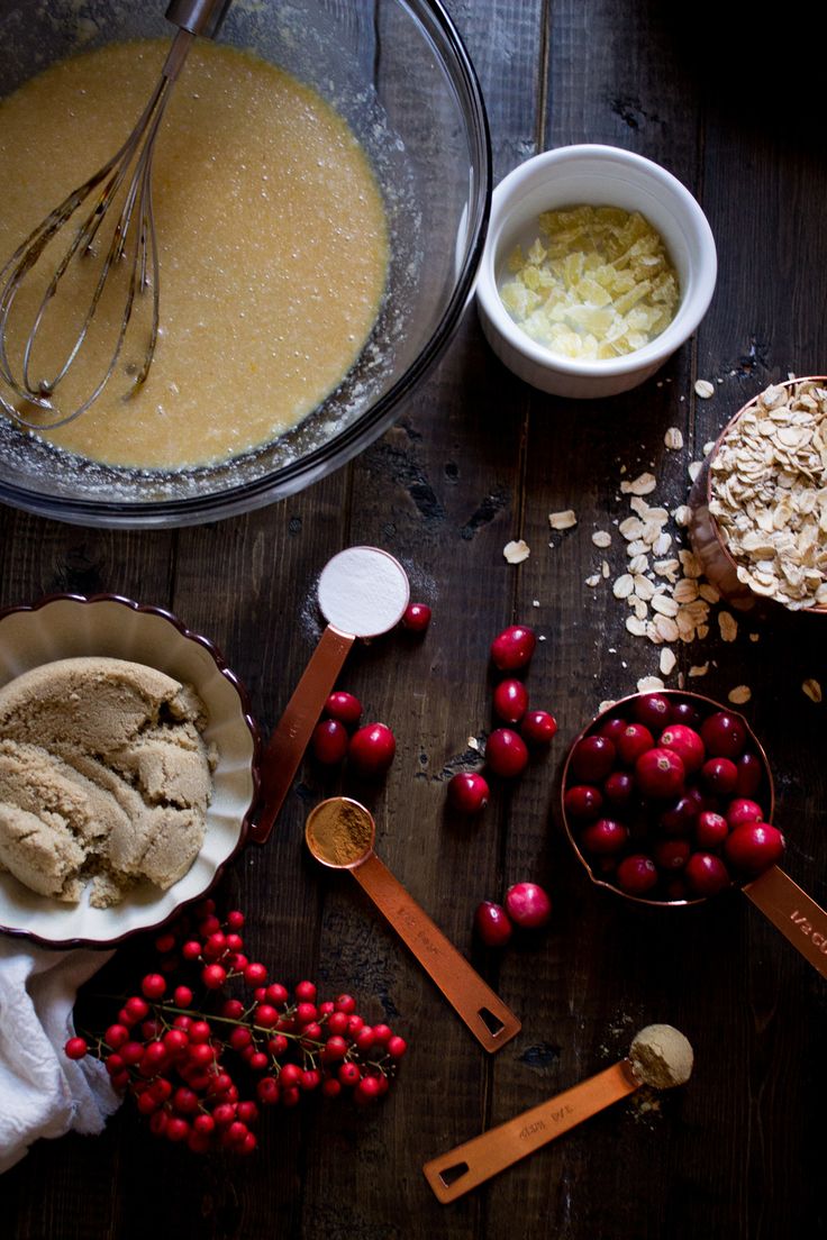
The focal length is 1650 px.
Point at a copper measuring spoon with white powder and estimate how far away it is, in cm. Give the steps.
Pixel: (347, 617)
Endpoints: (251, 835), (380, 549)
Span in pixels = √((380 − 251)² + (835 − 549)²) = 314 px
Actual span ≈ 12.4 cm
Distance = focal length × actual span ÷ span in pixels = 1650 × 12.4 ÷ 314 = 65.2 cm
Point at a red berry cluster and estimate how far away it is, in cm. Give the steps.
Pixel: (232, 1041)
Endpoints: (71, 1039), (400, 1057)
Span in pixels = √((400 − 71)² + (1057 − 1039)²) = 329 px
Actual span ≈ 12.5 cm
Distance = focal length × actual span ÷ span in pixels = 1650 × 12.5 ÷ 329 = 62.7 cm
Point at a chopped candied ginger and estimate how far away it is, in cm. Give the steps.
Pixel: (591, 283)
Endpoints: (500, 288), (678, 279)
Span in pixels = √((678 − 500)² + (288 − 279)²) = 178 px
Actual span ≈ 7.1 cm
Distance = focal length × actual span ÷ span in pixels = 1650 × 7.1 ÷ 178 = 65.8 cm
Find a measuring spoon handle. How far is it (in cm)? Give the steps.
Pixel: (298, 726)
Endpoints: (253, 837), (337, 629)
Span in pixels = √((337 − 253)² + (837 − 629)²) = 224 px
Actual span ≈ 8.9 cm
Distance = focal length × actual span ÷ span in pixels = 1650 × 8.9 ÷ 224 = 65.6 cm
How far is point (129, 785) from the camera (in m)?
0.615
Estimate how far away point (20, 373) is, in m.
0.620
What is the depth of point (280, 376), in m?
0.627
